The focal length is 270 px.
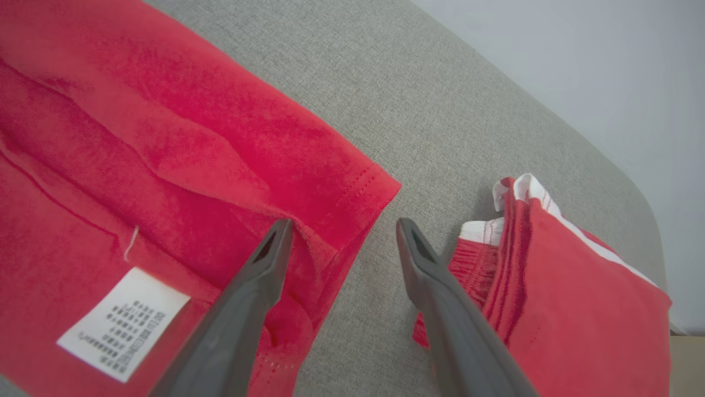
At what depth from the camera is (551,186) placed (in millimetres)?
226

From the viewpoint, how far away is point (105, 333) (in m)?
0.083

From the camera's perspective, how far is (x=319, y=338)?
123mm

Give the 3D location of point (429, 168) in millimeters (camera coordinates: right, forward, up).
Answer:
(51, 176, 18)

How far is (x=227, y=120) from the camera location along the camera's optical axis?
0.117 m

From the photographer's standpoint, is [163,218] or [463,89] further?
[463,89]

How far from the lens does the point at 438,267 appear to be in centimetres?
7.9

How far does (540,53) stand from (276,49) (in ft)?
1.312

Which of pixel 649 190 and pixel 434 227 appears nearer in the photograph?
pixel 434 227

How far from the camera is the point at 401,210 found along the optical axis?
0.157 m

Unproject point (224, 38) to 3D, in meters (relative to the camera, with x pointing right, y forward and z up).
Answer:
(-0.073, 0.154, 0.091)

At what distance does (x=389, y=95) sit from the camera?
0.187m

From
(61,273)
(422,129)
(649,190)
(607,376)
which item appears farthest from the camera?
(649,190)

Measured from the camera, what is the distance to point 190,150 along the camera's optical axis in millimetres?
114

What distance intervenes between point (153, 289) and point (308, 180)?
0.231 feet

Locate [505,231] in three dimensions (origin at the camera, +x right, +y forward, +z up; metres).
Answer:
(0.079, 0.138, -0.018)

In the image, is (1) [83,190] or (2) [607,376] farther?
(2) [607,376]

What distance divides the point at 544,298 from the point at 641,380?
9.0cm

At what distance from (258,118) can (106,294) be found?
8.6 cm

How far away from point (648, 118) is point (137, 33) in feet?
1.941

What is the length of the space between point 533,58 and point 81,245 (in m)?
0.519

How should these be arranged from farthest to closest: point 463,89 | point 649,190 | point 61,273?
point 649,190
point 463,89
point 61,273

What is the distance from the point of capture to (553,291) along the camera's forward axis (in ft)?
0.401
